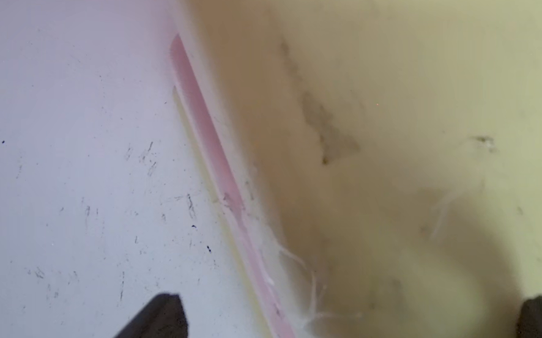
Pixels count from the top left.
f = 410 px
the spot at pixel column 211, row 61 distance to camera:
89 millimetres
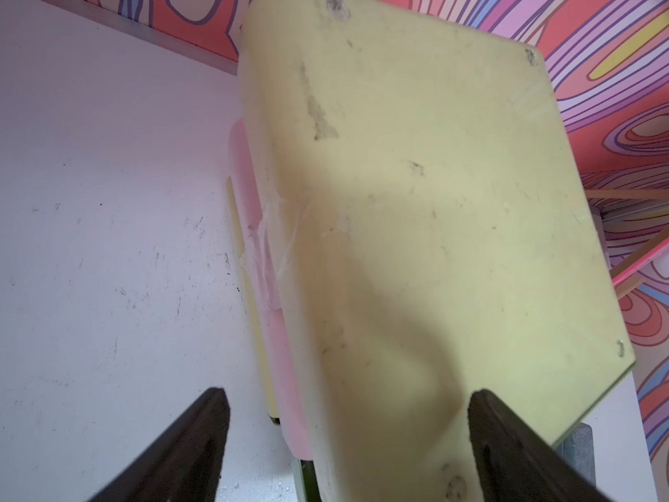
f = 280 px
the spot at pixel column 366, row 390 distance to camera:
87 millimetres
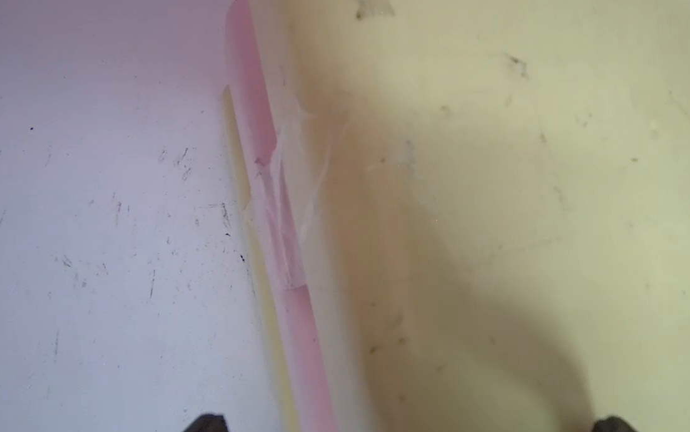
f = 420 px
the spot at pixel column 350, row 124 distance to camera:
89 millimetres
